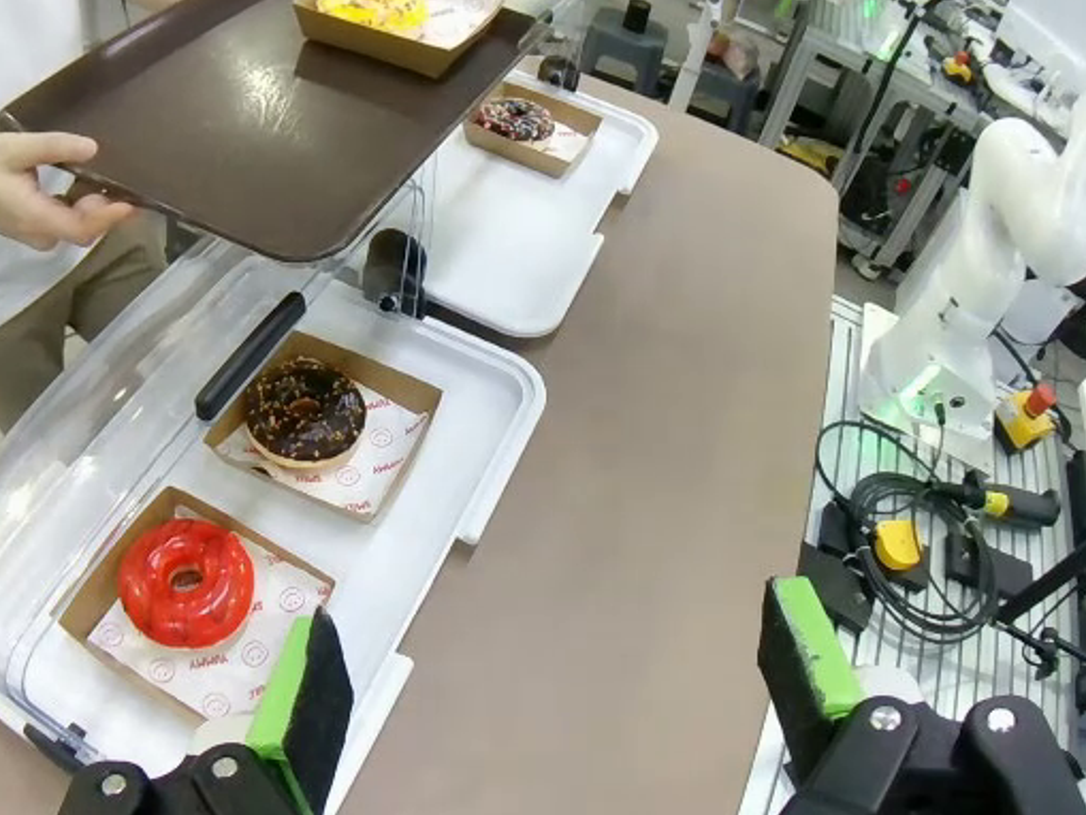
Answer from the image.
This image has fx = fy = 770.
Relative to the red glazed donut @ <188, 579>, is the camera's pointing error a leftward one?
No
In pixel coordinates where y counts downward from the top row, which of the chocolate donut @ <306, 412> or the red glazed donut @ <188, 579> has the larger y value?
The red glazed donut
